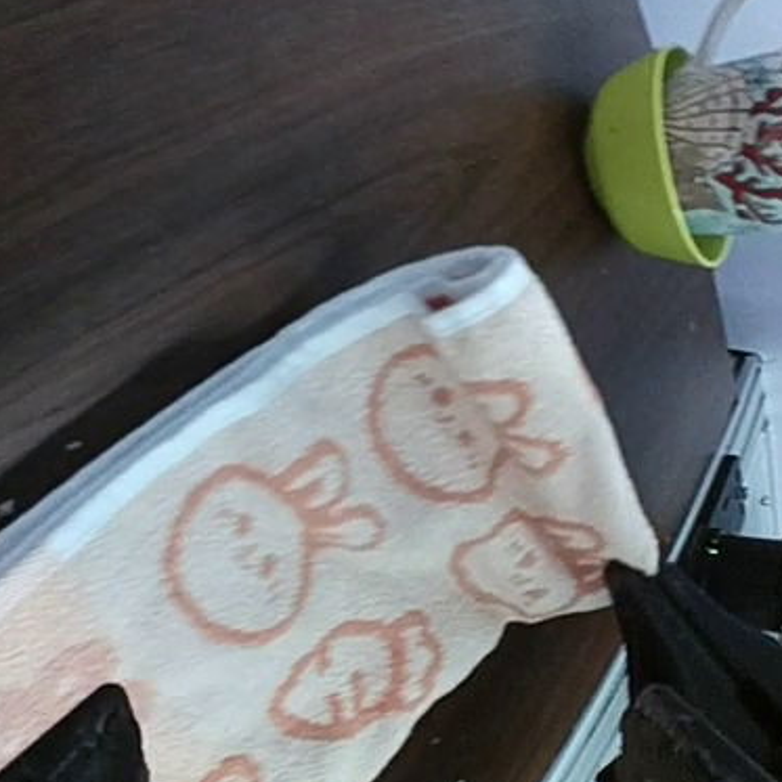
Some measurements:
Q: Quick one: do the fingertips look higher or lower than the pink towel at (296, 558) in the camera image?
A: Lower
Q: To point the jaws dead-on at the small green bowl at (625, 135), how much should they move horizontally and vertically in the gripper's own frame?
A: 10.7 cm to the right, then 6.0 cm up
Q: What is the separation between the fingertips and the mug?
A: 27.0 cm
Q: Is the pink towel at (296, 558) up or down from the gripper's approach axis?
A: Down
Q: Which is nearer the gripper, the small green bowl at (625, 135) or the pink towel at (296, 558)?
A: The pink towel
